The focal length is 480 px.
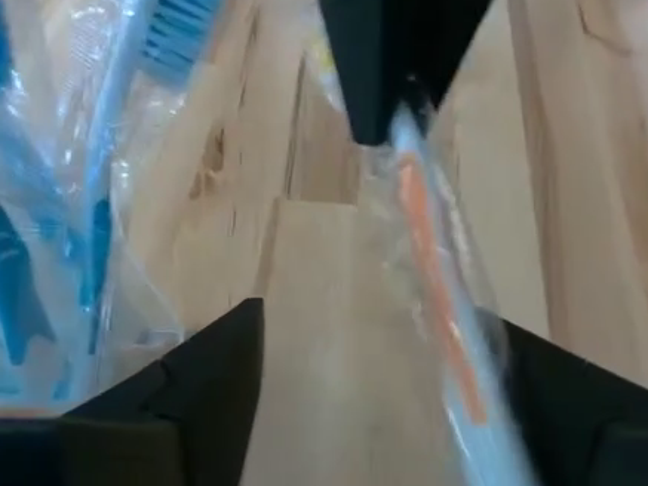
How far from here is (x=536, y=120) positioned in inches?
10.72

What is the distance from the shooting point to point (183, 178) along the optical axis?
10.25 inches

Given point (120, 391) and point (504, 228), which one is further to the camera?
point (504, 228)

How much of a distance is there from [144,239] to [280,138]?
0.093m

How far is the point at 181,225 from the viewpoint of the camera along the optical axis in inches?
9.64

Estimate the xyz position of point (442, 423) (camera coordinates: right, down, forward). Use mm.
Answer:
(47, 72, 192)

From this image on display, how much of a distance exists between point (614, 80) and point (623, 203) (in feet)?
0.298

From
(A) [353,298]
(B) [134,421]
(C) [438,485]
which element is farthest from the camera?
(A) [353,298]

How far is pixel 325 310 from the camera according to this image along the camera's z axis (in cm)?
21.9

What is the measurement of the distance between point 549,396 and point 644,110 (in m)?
0.272

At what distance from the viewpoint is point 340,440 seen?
0.624 ft

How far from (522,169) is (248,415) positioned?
215 millimetres

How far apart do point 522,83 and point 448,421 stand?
0.203 m

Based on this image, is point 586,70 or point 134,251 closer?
point 134,251

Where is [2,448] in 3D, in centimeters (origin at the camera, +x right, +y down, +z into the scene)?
(-2.4, 1.5, 3.4)

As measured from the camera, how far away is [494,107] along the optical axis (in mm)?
279

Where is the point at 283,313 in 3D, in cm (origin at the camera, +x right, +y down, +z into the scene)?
(-1.8, 3.2, 21.8)

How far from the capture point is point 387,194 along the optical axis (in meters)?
0.250

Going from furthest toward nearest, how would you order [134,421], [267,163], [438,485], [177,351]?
1. [267,163]
2. [438,485]
3. [177,351]
4. [134,421]

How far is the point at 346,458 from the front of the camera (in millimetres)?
187

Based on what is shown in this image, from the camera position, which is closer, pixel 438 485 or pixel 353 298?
pixel 438 485

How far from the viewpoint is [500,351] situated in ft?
0.265
